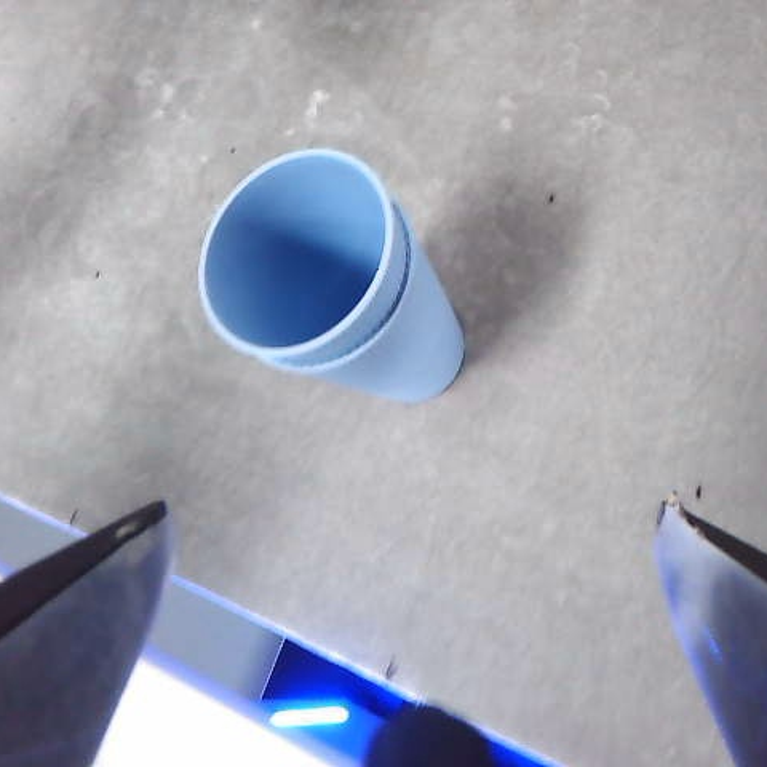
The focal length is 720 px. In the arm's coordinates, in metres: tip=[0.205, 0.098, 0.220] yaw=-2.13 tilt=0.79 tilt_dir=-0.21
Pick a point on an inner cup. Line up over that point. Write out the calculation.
Inner cup: at (294, 248)
Going straight down, the gripper lands at: (564, 599)
Error right in the picture ≈ -0.094 m
Error up in the picture ≈ 0.139 m
Picture right, in the arm's axes = (cos(yaw), sin(yaw)) = (cos(-2.13), sin(-2.13)) = (-0.531, -0.848)
Picture up, in the arm's axes = (-sin(yaw), cos(yaw)) = (0.848, -0.531)
Move = error right · picture right + error up · picture up = -0.094 · (-0.531, -0.848) + 0.139 · (0.848, -0.531) = (0.168, 0.006) m
New position = tip + move = (0.205, 0.098) + (0.168, 0.006) = (0.373, 0.104) m
Length of the move = √(0.168² + 0.006²) = 0.168 m
Lined up before the move (within 0.02 m)? 0.168 ≥ 0.02, so no
